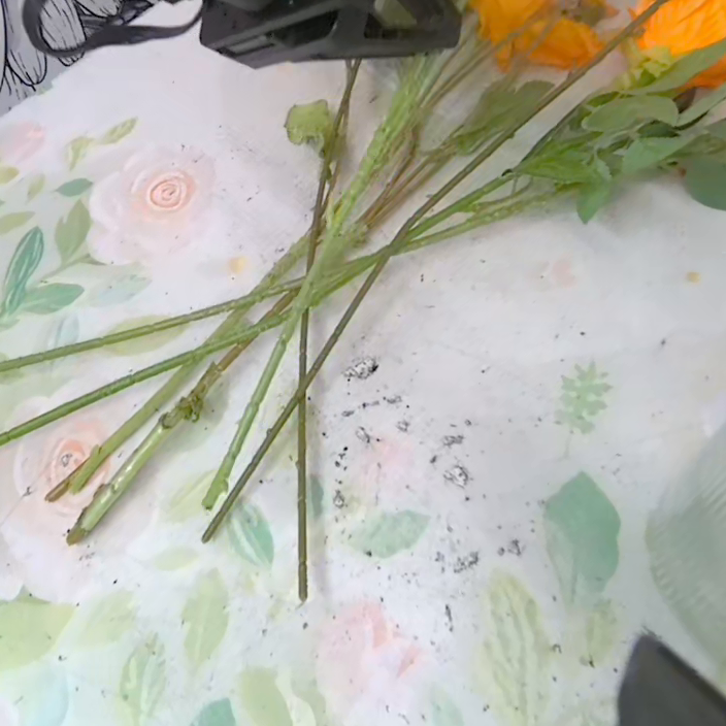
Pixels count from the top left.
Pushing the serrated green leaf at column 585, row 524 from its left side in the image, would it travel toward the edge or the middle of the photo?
The edge.
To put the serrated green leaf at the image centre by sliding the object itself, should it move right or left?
Left.
